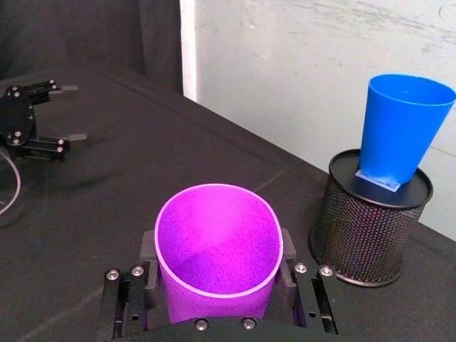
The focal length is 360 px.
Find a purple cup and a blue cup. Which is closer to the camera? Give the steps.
Purple cup: pixel (217, 237), depth ≈ 17.3 cm
Blue cup: pixel (407, 107), depth ≈ 26.6 cm
Comparison: 17.3 < 26.6
Answer: purple cup
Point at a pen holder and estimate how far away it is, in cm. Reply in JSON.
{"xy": [360, 233], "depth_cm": 30.3}
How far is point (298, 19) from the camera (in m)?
0.75
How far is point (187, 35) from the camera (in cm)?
104.4
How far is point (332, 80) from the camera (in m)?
0.73
